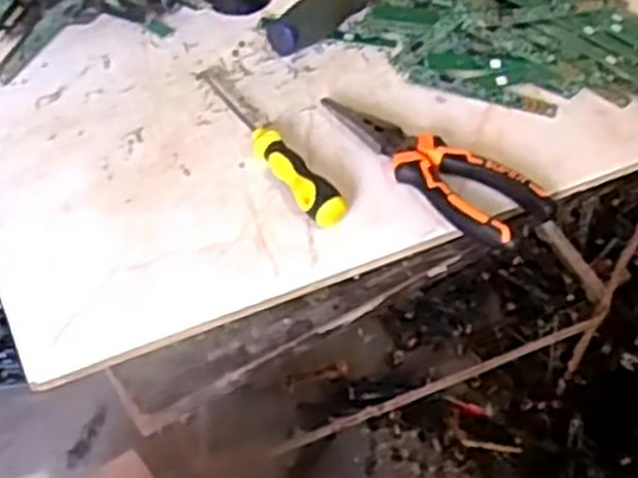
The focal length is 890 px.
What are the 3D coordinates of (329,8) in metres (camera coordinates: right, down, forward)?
(0.007, -0.155, 0.597)

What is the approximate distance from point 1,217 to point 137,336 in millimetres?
111

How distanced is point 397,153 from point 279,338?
5.51 inches

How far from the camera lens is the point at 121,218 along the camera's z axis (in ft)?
1.651

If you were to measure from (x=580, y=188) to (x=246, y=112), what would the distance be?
0.212m

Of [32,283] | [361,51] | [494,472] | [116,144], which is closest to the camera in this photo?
[32,283]

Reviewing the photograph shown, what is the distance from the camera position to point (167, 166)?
0.532 m

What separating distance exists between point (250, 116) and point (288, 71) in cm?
5.3

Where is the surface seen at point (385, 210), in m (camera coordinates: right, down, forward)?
(0.039, -0.017, 0.521)

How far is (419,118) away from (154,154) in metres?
0.169

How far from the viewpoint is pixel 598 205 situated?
103.9cm

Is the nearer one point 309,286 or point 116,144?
point 309,286

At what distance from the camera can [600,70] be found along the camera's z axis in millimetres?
594

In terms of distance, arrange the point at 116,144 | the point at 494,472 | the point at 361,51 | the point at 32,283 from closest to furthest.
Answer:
the point at 32,283
the point at 116,144
the point at 361,51
the point at 494,472

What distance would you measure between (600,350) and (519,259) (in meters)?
0.149

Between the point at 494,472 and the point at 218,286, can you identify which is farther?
the point at 494,472

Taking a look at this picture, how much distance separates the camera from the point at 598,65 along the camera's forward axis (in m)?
0.596

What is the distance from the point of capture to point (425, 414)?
90.8 cm

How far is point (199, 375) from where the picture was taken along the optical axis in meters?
0.455

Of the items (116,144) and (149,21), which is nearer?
(116,144)

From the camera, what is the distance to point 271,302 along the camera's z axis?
478 mm

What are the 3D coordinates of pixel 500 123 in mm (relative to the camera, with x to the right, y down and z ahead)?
(116, -74, 572)

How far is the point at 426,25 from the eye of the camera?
617mm
